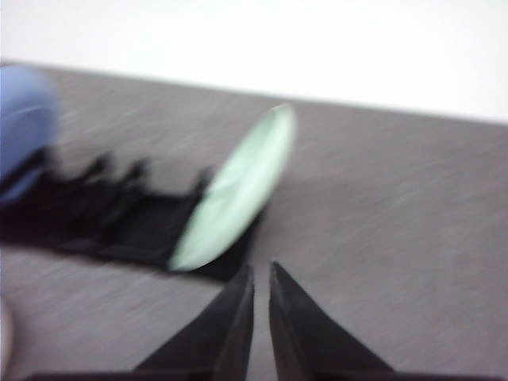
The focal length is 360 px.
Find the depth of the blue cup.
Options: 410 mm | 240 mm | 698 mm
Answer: 410 mm
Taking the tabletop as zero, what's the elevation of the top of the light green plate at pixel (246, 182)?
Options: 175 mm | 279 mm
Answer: 175 mm
